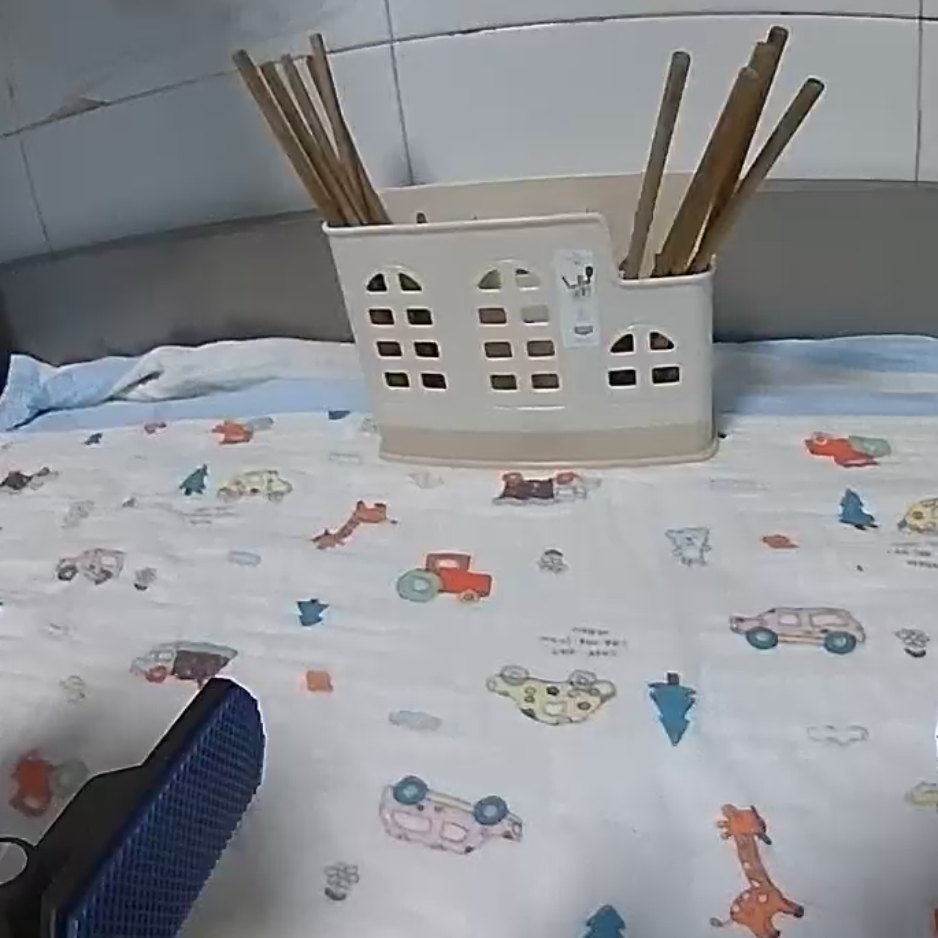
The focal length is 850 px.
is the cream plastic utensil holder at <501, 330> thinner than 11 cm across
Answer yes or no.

no

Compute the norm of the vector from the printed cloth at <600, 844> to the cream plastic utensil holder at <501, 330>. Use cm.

25.1

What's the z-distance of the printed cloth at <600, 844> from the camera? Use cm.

26.7

